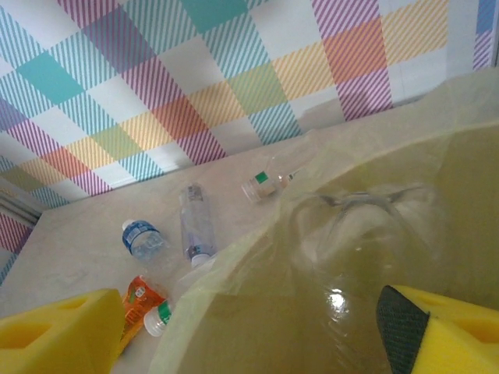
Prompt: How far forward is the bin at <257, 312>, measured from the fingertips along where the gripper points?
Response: 1.5 inches

